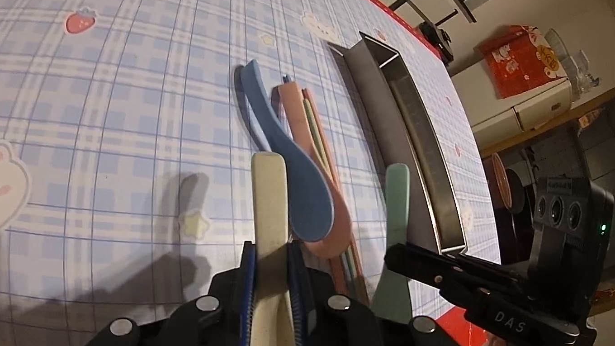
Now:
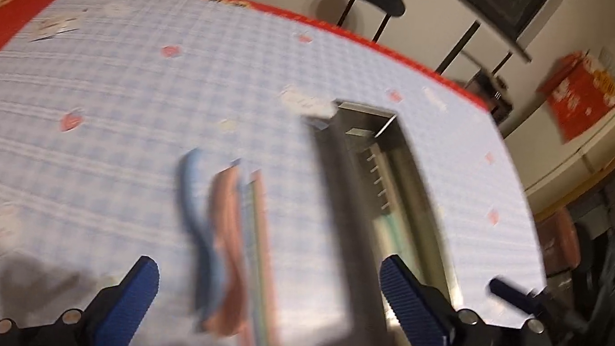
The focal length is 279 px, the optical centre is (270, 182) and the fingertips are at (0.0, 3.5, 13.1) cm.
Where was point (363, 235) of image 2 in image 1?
[397, 154]
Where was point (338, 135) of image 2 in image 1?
[363, 62]
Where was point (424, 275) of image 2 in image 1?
[429, 195]
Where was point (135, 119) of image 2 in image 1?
[168, 22]
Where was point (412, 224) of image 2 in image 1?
[415, 150]
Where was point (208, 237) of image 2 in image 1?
[295, 153]
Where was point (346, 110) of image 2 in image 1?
[368, 40]
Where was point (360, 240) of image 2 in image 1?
[391, 158]
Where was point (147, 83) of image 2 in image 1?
out of view
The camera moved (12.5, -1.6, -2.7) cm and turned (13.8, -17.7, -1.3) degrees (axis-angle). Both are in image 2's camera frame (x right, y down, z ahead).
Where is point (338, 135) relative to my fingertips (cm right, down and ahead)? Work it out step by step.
In image 1: (363, 62)
Lens distortion: too large to triangulate
Depth ≈ 29.7 cm
Right of the camera ≈ 7.4 cm
Down from the camera ≈ -5.1 cm
Offset = (right, down, depth) - fingertips = (7.4, -5.1, 29.7) - (0.0, 3.5, 13.1) = (7.4, -8.6, 16.6) cm
Between the fingers? no
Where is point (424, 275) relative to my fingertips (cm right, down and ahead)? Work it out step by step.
In image 1: (429, 195)
Lens distortion: large, but it mostly cancels out here
With the camera's turn undone = (429, 195) rotated by (-13.8, 17.7, 1.3) degrees = (586, 286)
Shift in x = 586 - 424 = 162 px
Pixels from centre = 586 - 270 = 316 px
Depth = (focal length * move right - pixels from centre * move ahead) / shift = (279 * 12.5 - 316 * (-2.7)) / 162 = (3487.5 - (-853.2)) / 162 = 4340.7 / 162 = 26.8 cm
Right of the camera ≈ 17.5 cm
Down from the camera ≈ 10.5 cm
Offset = (right, down, depth) - fingertips = (17.5, 10.5, 26.8) - (0.0, 3.5, 13.1) = (17.5, 7.0, 13.7) cm
Between the fingers? no
